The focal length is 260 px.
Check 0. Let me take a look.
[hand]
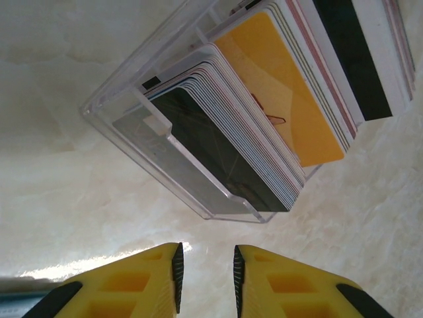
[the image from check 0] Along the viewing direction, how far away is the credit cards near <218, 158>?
The credit cards near <218, 158> are at a depth of 12.1 cm.
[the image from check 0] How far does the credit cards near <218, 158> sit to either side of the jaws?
Measured left/right from the fingertips, the credit cards near <218, 158> sit 0.4 cm to the right.
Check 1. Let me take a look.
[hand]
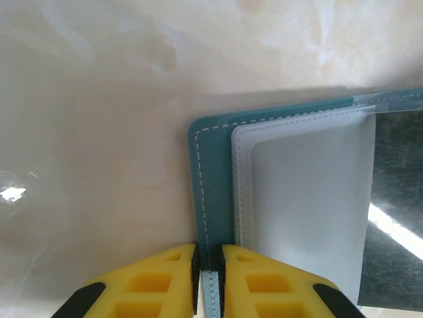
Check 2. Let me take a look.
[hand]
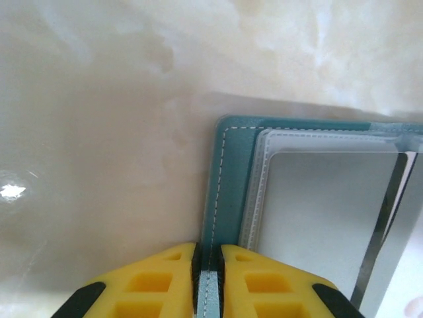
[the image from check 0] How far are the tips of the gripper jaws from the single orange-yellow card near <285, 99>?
The separation between the fingertips and the single orange-yellow card near <285, 99> measures 7.5 cm.
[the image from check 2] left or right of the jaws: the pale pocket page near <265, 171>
To center on the pale pocket page near <265, 171>, the arm must translate right.
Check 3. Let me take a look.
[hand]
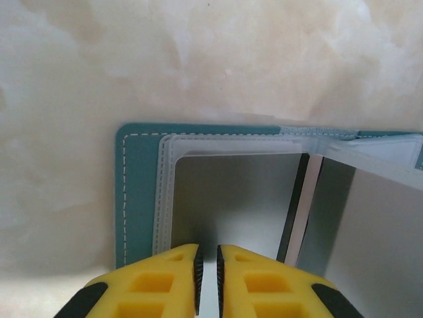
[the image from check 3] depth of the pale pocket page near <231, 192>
The image puts the pale pocket page near <231, 192> at a depth of 9.4 cm.
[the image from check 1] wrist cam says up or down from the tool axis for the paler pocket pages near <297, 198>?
From the wrist cam's viewpoint, getting the tool on the paler pocket pages near <297, 198> means going up.
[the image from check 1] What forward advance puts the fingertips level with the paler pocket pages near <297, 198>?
Depth-wise, along the approach, the paler pocket pages near <297, 198> lie in front of the fingers by 0.9 cm.
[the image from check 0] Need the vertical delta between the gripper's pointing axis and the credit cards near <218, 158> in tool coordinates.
The up/down offset of the credit cards near <218, 158> from the tool axis, in the gripper frame, is 2.0 cm up.
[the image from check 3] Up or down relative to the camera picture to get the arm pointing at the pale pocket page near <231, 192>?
From the wrist cam's viewpoint, getting the tool on the pale pocket page near <231, 192> means going up.
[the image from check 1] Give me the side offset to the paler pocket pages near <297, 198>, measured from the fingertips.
Lining my fingers up with the paler pocket pages near <297, 198> takes a sideways move of 3.2 cm to the right.
